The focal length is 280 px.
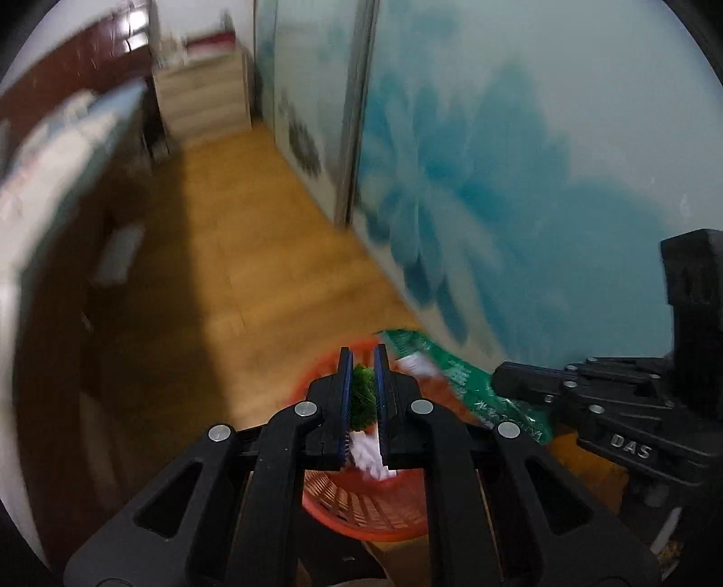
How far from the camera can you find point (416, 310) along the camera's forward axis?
0.680 meters

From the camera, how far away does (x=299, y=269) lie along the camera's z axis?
2.446ft

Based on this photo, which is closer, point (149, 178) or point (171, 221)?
point (171, 221)

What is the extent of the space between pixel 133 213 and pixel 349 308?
979 mm

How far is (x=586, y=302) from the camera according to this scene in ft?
0.905

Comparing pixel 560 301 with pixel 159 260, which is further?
pixel 159 260

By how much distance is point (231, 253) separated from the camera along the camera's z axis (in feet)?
2.459

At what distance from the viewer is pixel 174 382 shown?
0.512m

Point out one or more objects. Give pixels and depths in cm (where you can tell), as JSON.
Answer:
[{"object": "red basket", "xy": [375, 515]}, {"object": "green scrap", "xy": [363, 398], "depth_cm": 11.1}]

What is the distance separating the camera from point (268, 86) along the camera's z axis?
1.011 metres

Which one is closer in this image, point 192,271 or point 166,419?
point 166,419

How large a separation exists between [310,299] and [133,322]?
1.695 feet

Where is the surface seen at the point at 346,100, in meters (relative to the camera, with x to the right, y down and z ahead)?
(-0.034, -0.435, 0.533)

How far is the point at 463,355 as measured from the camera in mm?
568

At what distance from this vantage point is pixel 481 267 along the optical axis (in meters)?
0.437

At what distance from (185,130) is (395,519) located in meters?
1.690

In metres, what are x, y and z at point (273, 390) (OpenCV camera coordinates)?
(-0.187, 0.216, 0.546)

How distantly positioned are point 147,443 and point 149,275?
1.628 feet
